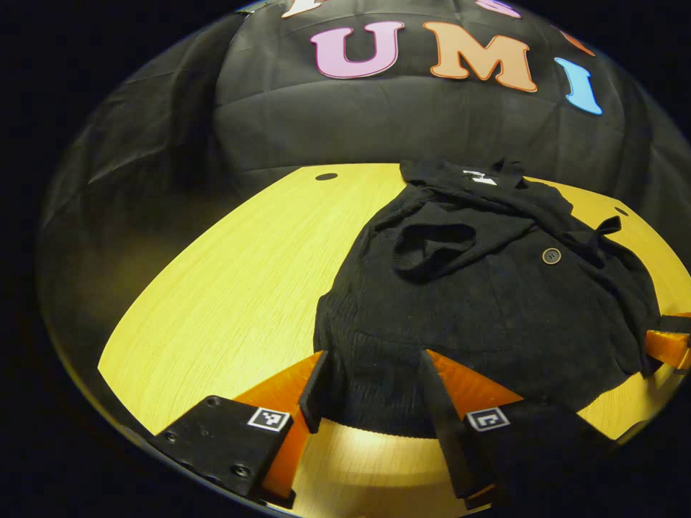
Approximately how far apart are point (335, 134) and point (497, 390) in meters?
0.74

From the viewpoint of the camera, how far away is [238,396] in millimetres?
80

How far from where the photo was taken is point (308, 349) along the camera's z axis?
0.16 meters

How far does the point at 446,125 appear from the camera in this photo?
0.49 meters

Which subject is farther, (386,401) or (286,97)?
(286,97)

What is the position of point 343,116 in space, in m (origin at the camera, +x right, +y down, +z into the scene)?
(-0.023, -0.479, 0.554)

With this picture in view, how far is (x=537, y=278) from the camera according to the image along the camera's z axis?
0.546 feet

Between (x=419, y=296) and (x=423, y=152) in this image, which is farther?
(x=423, y=152)

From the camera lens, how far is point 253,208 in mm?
405

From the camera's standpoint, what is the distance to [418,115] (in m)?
0.50

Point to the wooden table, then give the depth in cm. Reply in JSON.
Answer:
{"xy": [227, 288], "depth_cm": 22.7}

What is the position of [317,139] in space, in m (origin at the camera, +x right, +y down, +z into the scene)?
(-0.100, -0.423, 0.622)

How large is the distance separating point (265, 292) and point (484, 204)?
0.975 feet

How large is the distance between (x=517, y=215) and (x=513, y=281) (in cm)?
14.4

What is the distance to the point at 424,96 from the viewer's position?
1.479 feet

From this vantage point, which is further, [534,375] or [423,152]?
[423,152]

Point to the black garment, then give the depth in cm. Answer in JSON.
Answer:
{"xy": [486, 302], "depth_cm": 16.1}

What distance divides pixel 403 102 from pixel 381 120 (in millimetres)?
91

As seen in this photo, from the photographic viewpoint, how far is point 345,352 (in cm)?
14.4
